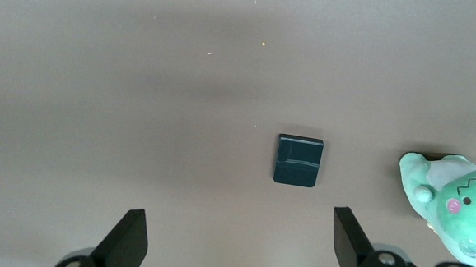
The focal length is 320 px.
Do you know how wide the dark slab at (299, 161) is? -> 7 cm.
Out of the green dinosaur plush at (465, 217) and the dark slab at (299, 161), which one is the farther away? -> The dark slab.
